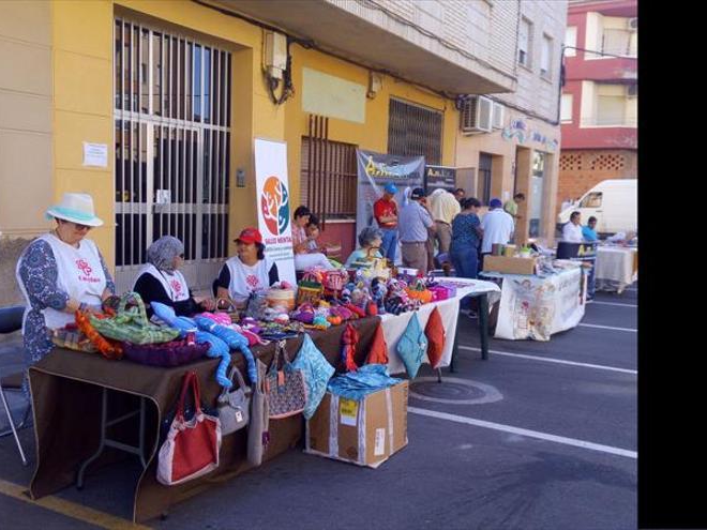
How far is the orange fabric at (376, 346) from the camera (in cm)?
537.7
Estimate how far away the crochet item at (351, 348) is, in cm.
500.0
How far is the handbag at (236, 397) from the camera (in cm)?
379.1
